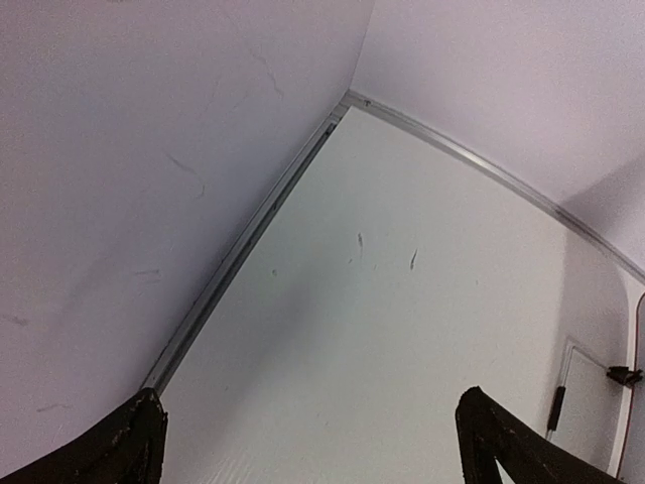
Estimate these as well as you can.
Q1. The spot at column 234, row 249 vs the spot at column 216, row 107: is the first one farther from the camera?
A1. Yes

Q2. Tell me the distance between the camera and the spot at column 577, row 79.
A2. Around 324 millimetres.

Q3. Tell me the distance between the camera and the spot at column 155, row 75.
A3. Around 139 millimetres.

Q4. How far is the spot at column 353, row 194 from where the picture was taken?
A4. 400 millimetres, roughly.

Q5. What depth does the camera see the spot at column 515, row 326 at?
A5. Its depth is about 344 millimetres.

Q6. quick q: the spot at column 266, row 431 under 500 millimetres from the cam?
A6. Yes

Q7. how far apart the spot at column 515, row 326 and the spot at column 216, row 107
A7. Estimated: 379 millimetres.

